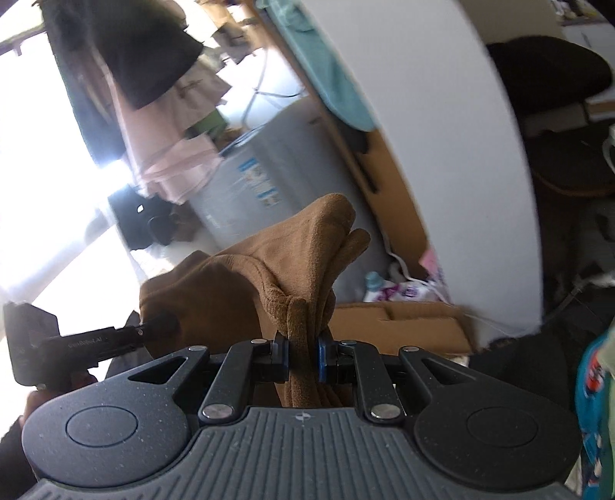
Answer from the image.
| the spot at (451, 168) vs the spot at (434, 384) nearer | spot at (434, 384) |
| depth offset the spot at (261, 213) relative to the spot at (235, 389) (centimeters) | 78 |
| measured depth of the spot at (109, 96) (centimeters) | 70 |
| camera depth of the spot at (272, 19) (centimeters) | 60 |
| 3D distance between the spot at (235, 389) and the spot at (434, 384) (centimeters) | 5 |
